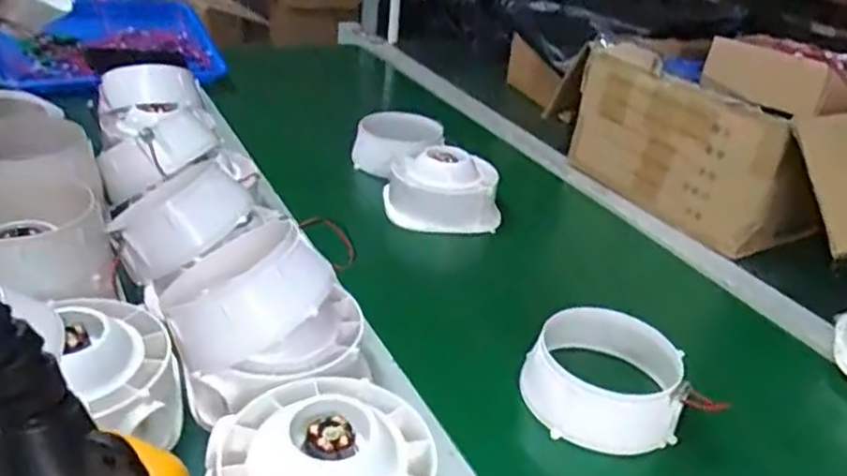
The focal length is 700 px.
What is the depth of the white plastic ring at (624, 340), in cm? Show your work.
Opposite edges: (519, 384), (686, 384)
True size: about 13.3 cm
Apparent size = 686 - 519 = 167 px
Distance from the camera = focal length * true size / apparent size = 700 * 13.3 / 167 = 55.7 cm
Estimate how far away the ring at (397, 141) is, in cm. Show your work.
Opposite edges: (353, 143), (444, 143)
True size: about 11.8 cm
Apparent size = 444 - 353 = 91 px
Distance from the camera = focal length * true size / apparent size = 700 * 11.8 / 91 = 90.8 cm
